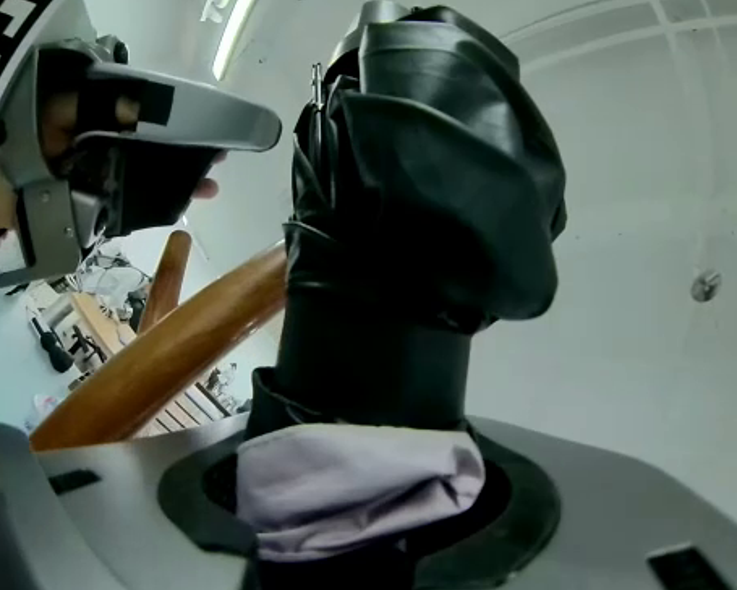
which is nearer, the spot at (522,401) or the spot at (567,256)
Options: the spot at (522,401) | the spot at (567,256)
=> the spot at (567,256)
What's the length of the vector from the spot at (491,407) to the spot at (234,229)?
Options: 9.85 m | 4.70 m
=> 4.70 m
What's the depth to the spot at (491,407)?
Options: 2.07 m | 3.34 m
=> 3.34 m
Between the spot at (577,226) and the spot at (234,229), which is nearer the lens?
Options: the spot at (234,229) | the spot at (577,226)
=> the spot at (577,226)
